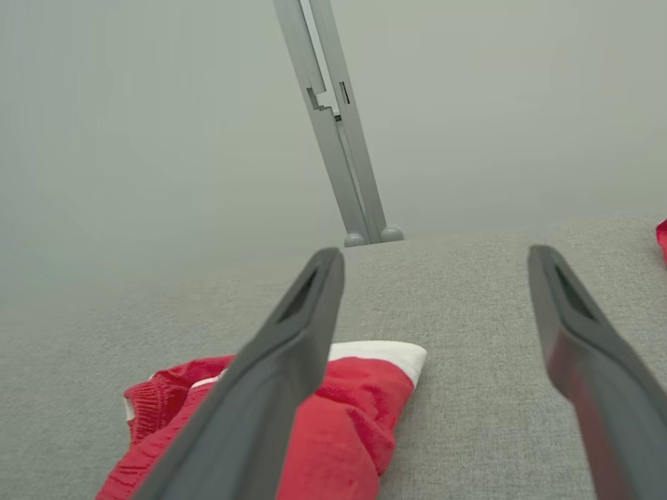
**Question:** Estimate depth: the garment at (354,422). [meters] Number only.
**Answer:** 0.225

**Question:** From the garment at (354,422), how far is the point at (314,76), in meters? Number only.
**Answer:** 0.610

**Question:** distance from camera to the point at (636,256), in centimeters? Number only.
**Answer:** 33.6

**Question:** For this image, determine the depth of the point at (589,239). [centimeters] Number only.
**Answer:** 38.4

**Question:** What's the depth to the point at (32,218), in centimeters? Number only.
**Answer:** 99.8

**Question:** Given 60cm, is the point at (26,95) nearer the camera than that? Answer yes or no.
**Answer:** No

